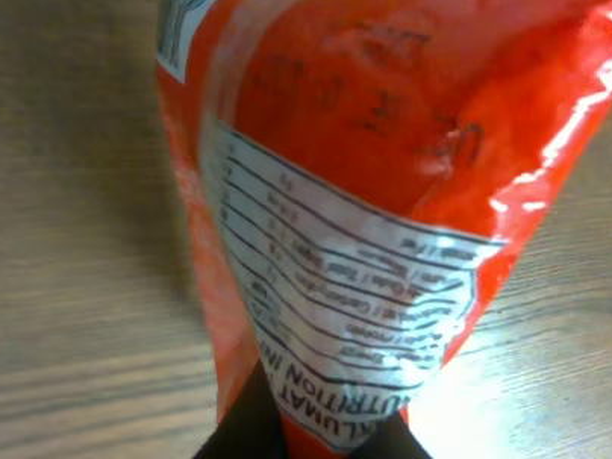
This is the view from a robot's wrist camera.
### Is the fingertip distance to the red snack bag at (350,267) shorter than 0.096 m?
Yes.

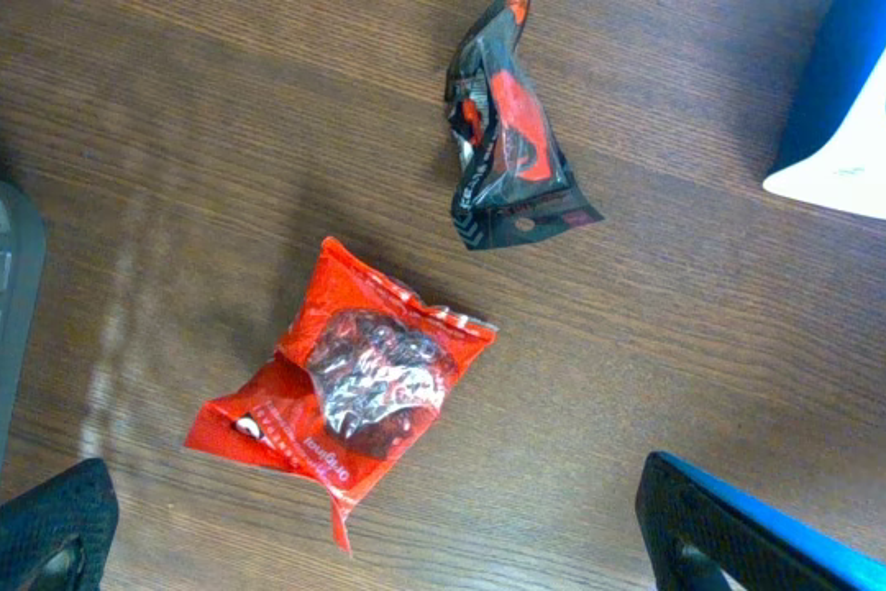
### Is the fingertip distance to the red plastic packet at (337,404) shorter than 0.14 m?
No.

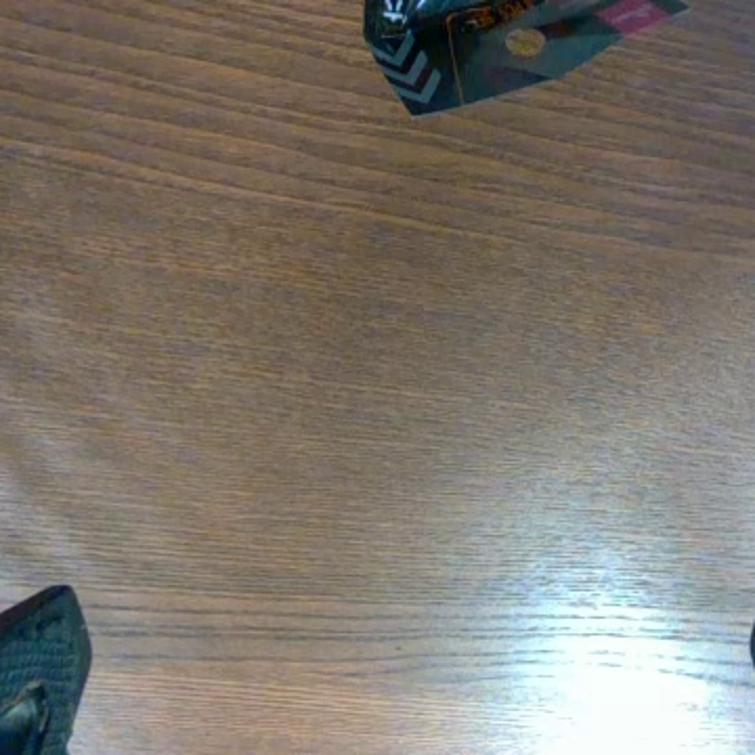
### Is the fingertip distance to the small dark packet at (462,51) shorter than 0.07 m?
No.

